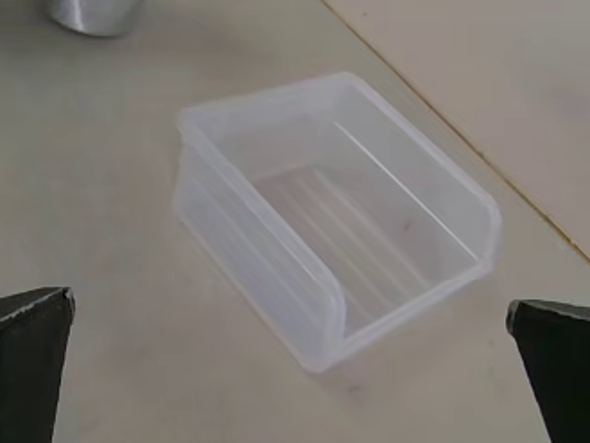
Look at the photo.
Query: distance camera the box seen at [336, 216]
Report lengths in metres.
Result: 0.324 metres
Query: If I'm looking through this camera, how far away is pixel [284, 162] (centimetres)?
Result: 32.4 centimetres
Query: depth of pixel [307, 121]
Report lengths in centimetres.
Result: 31.9 centimetres
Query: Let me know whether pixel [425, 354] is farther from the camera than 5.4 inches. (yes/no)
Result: yes
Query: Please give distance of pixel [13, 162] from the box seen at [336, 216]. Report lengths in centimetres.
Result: 14.2 centimetres
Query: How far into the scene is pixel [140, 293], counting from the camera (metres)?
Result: 0.260 metres
